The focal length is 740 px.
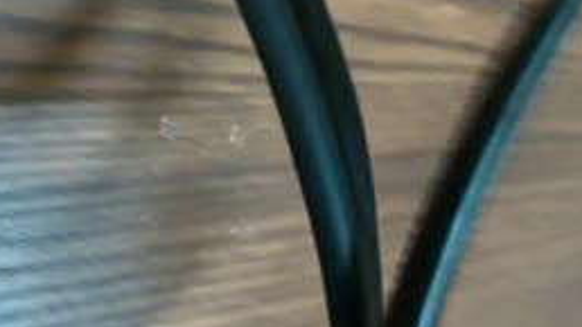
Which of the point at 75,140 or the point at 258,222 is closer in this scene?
the point at 75,140

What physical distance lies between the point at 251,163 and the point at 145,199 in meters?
0.019

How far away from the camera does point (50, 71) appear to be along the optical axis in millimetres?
103

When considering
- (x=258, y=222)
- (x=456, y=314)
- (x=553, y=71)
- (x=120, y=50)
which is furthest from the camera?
(x=456, y=314)

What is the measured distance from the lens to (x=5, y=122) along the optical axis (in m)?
0.103

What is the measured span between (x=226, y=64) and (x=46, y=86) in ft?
0.089

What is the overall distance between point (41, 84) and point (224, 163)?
34 millimetres

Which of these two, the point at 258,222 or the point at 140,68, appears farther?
the point at 258,222

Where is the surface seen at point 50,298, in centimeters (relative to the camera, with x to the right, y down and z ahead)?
(-3.7, 2.1, 12.0)

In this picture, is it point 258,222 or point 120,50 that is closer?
point 120,50

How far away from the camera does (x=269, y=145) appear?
0.425 feet

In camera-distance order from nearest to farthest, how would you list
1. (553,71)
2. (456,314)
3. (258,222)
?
(258,222)
(553,71)
(456,314)

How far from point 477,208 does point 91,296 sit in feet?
0.299

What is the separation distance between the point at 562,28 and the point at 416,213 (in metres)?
0.054

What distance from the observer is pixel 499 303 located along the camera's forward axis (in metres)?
0.198

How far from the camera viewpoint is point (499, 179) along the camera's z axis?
0.172 meters

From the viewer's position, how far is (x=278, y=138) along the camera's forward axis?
0.426 feet

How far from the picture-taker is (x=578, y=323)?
23.3 centimetres

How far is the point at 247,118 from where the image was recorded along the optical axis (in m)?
0.124

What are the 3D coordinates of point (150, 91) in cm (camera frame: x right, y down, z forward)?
(-2.1, -1.1, 11.2)

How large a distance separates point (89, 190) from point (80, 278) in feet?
0.052

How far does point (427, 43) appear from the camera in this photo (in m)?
0.139

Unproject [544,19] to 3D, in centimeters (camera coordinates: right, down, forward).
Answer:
(5.6, -3.2, 15.5)
